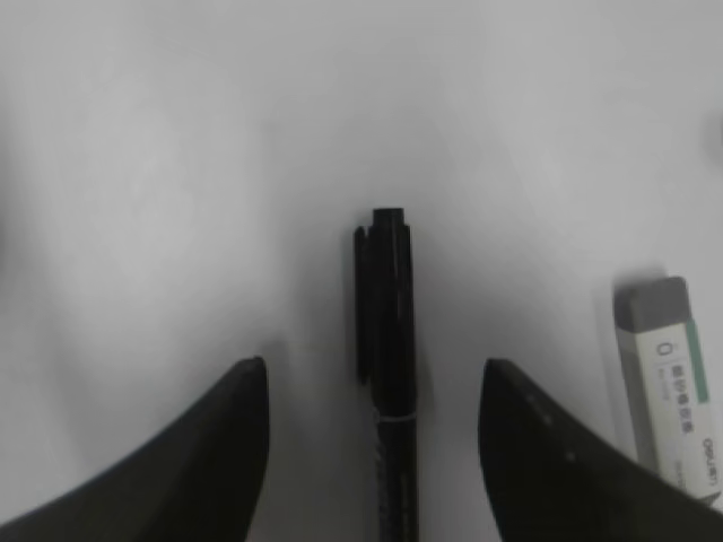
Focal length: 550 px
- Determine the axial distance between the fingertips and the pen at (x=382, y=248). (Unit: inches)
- Depth-wise, along the approach, the pen lies in front of the fingers by 0.8 inches.
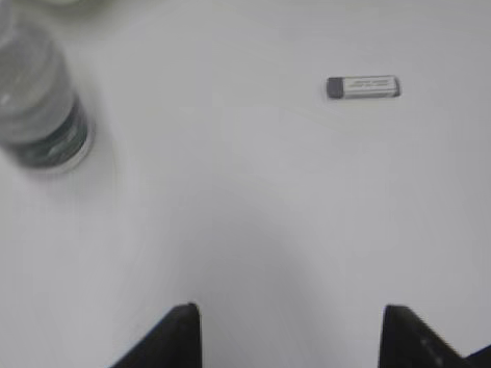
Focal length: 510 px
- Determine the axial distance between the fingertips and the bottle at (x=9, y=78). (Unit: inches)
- Depth-wise, along the approach, the bottle at (x=9, y=78) lies in front of the fingers by 6.3 inches.
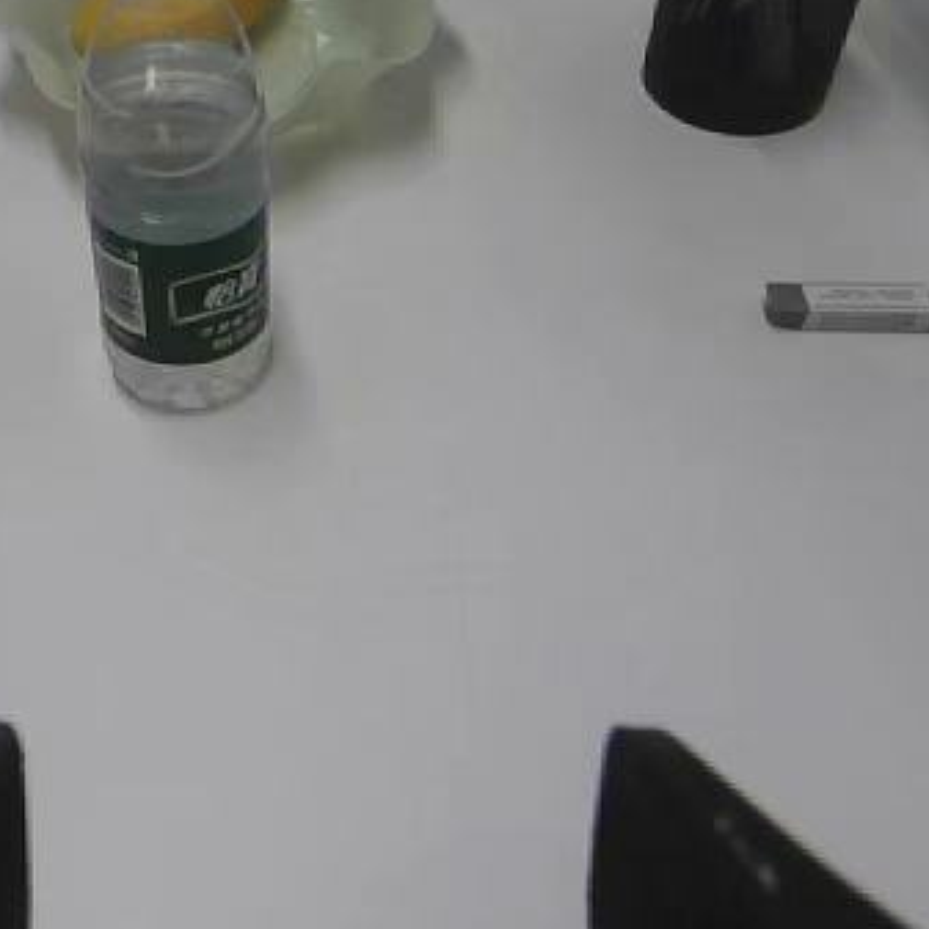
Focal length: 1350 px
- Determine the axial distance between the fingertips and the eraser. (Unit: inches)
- Depth-wise, along the approach, the eraser lies in front of the fingers by 15.0 inches.
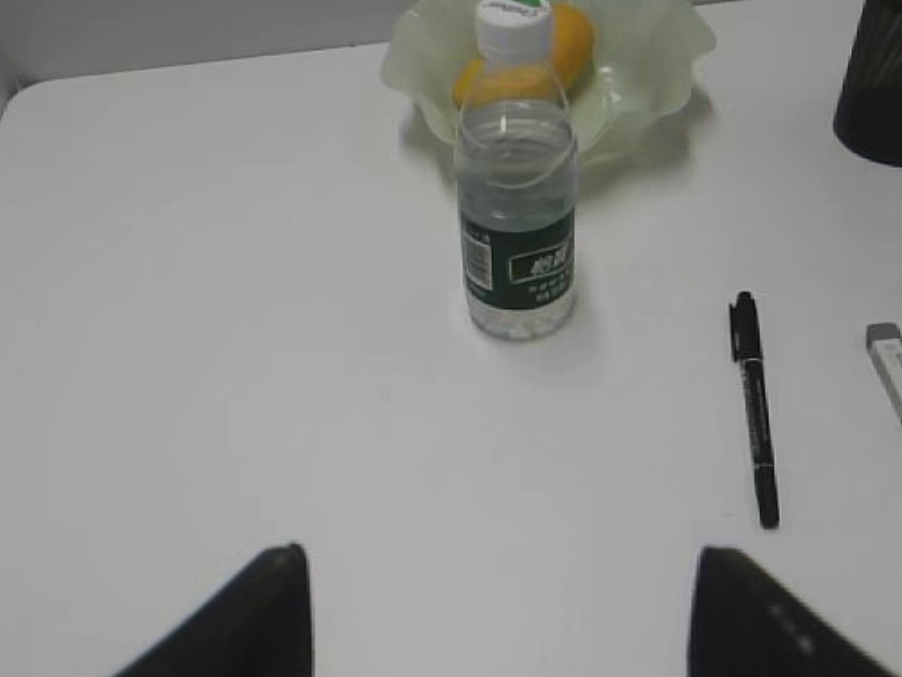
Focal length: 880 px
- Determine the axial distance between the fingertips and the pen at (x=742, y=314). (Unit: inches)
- Depth-wise, along the approach, the pen lies in front of the fingers by 13.8 inches.
